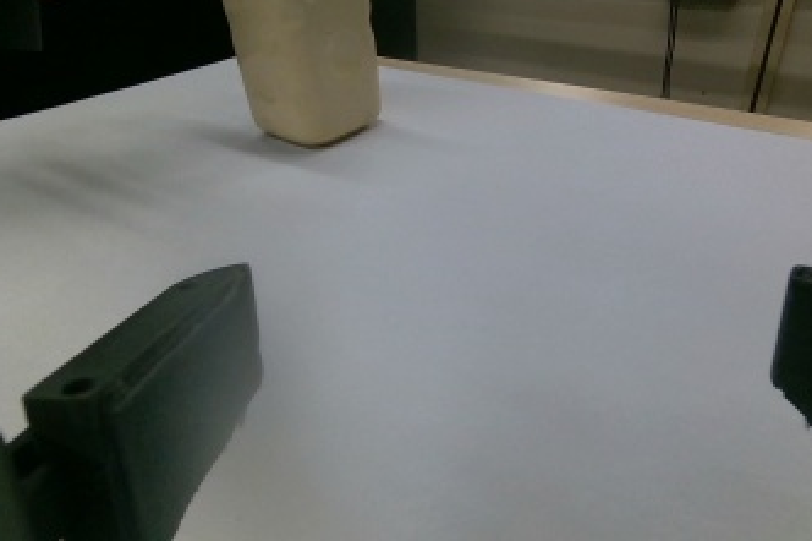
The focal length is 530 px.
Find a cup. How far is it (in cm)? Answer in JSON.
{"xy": [299, 20], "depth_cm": 34.3}
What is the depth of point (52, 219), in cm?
32.0
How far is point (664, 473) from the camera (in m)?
0.17
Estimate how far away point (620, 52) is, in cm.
144.3
